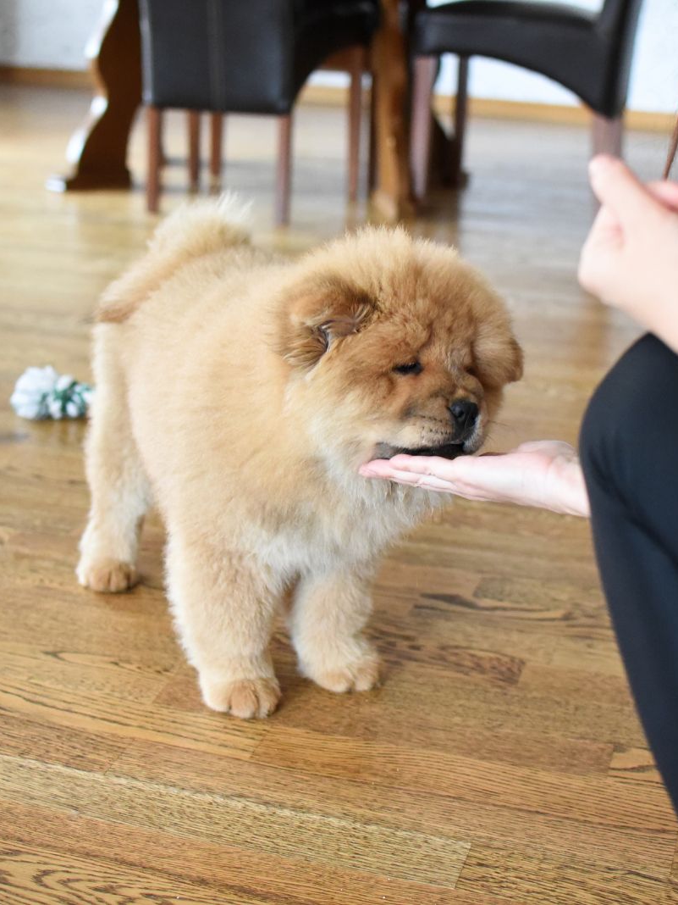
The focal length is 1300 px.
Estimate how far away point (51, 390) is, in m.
2.361
